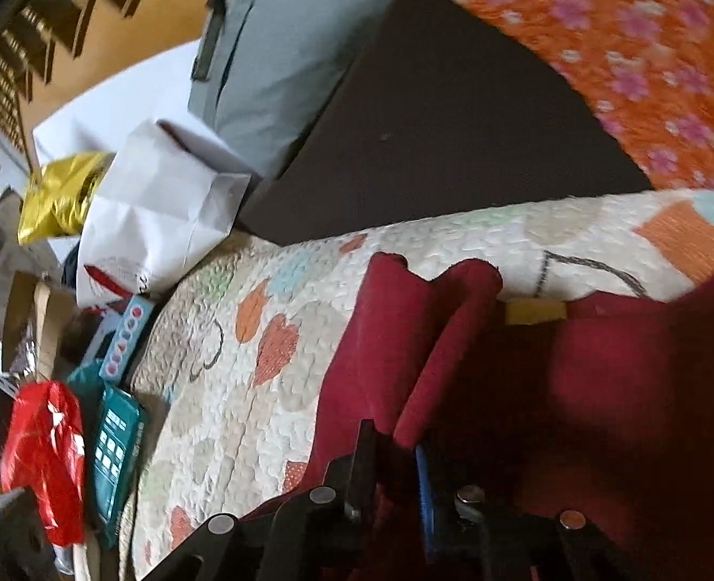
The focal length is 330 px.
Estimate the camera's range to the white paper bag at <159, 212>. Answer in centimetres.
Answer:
56 cm
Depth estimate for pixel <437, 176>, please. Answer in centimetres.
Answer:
34 cm
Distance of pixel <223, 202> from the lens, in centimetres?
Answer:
61 cm
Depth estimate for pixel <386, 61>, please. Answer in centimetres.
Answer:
26 cm
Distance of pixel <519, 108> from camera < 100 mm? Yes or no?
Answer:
no
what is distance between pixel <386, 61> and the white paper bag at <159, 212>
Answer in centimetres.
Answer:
51 cm
